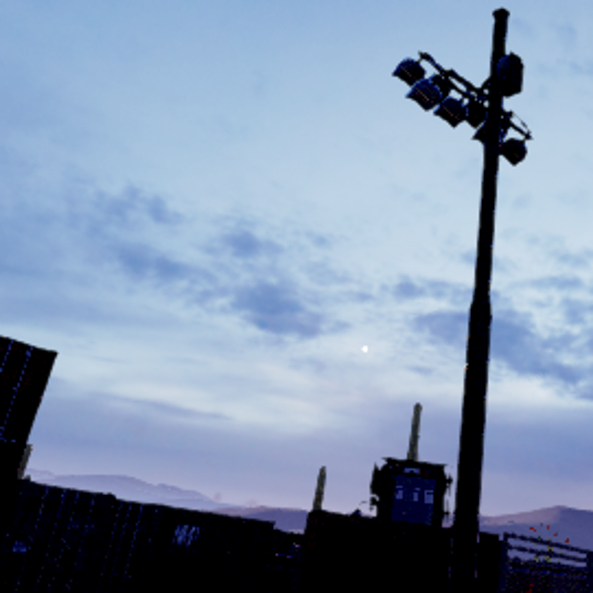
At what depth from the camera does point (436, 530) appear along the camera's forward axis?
13.3 m

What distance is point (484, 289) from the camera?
34.0ft

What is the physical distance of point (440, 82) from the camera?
39.1 feet

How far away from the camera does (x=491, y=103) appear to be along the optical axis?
11.3 metres

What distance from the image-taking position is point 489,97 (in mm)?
11441

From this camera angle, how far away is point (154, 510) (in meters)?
21.5
